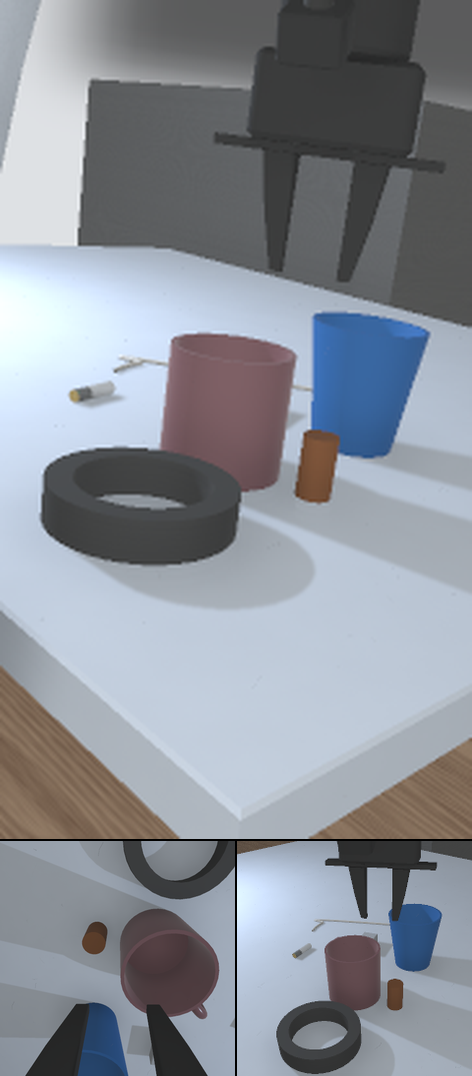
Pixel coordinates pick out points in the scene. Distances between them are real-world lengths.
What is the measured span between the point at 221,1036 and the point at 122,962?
216 millimetres

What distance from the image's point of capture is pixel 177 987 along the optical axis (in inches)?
9.03

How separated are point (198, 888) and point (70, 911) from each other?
130mm

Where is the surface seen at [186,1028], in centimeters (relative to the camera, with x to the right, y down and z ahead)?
(9.3, 9.5, 30.5)

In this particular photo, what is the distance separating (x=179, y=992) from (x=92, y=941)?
0.322ft

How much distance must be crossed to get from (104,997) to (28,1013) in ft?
0.34

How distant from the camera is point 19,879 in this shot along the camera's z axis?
231mm

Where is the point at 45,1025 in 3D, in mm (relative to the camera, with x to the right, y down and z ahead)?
(-97, 90, 304)

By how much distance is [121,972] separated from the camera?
182mm

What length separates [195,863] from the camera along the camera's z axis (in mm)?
224

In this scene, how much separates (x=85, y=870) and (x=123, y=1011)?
0.575 feet

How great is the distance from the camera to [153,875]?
206mm

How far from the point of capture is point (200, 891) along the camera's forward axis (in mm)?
212

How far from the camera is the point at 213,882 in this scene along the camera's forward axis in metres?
0.21

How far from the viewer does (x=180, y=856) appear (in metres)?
0.22

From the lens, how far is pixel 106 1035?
0.756 ft

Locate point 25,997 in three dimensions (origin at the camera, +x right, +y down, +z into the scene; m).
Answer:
(-0.116, 0.049, 0.286)
